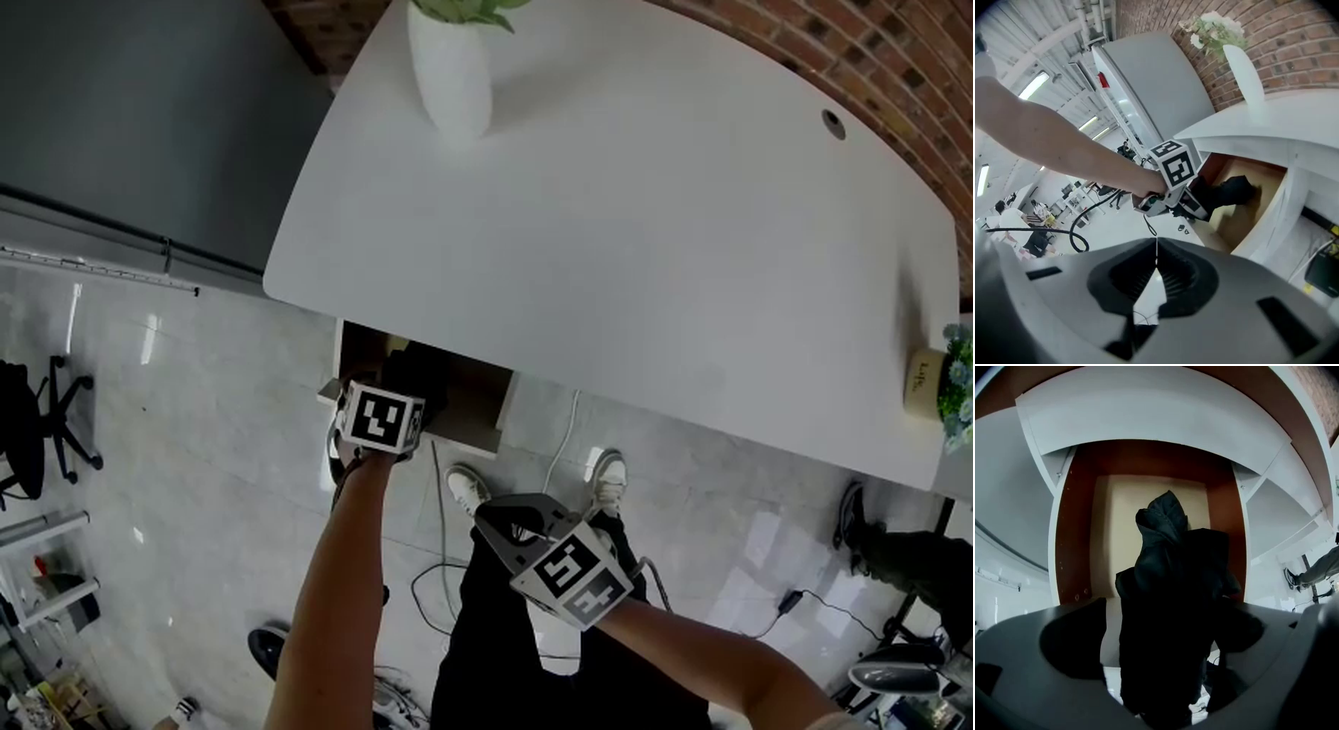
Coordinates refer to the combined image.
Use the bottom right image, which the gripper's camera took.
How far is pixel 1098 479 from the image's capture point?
0.669ft

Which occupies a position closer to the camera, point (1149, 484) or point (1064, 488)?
point (1064, 488)

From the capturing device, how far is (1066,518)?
12.2cm

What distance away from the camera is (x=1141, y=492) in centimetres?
22.0

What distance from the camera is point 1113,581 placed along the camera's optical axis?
8.17 inches

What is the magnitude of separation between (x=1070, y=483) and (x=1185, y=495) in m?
0.229

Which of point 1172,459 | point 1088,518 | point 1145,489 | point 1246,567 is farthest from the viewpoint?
point 1145,489

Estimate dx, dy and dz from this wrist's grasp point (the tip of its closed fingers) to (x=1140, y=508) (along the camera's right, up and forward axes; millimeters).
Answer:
(-45, 136, 108)

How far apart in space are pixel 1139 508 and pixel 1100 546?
0.113m

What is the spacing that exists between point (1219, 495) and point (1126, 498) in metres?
0.203

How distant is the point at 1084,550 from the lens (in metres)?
0.178

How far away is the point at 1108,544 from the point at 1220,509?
9.70 inches

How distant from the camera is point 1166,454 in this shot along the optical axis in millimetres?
155

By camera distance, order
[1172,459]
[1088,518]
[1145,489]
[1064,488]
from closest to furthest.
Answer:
[1064,488], [1172,459], [1088,518], [1145,489]

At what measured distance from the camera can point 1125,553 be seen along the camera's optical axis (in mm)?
213

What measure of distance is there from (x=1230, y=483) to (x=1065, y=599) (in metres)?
0.331

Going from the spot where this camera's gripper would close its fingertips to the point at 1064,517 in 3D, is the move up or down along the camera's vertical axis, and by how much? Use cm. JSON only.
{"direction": "up", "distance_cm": 9.3}

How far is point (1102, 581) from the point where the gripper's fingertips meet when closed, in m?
0.154

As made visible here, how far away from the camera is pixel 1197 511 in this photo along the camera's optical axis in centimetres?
23.8

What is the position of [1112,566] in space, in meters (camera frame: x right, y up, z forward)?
(-0.090, -0.037, 0.208)

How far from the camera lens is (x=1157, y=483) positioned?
0.741 ft

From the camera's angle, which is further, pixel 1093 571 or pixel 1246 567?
pixel 1093 571

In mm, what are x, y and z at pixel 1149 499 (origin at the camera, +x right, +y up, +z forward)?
(-18, 107, 222)

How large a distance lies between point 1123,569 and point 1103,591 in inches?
2.46

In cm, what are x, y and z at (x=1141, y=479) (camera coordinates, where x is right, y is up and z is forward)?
(-3.5, 15.6, 22.0)

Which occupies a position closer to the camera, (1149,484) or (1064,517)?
(1064,517)

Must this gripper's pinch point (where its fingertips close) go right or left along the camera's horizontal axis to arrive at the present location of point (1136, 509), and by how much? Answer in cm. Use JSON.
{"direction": "left", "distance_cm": 5.4}
